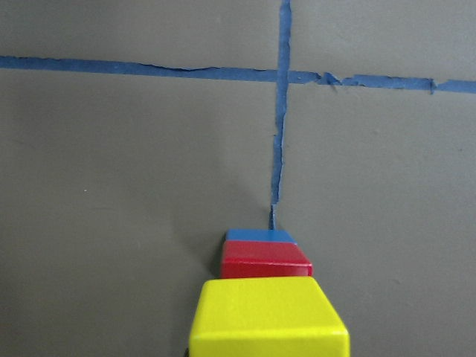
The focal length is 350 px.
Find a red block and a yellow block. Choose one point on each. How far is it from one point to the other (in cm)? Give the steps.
Red block: at (245, 259), depth: about 19.3 cm
Yellow block: at (250, 316), depth: about 13.1 cm
Difference across the image: about 0.7 cm
Depth difference = 19.3 - 13.1 = 6.2 cm
Distance = sqrt(difference across the image^2 + depth difference^2) = sqrt(0.7^2 + 6.2^2) = 6.2 cm
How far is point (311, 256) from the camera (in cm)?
28.8
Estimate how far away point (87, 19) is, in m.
0.275
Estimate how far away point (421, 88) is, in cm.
28.5
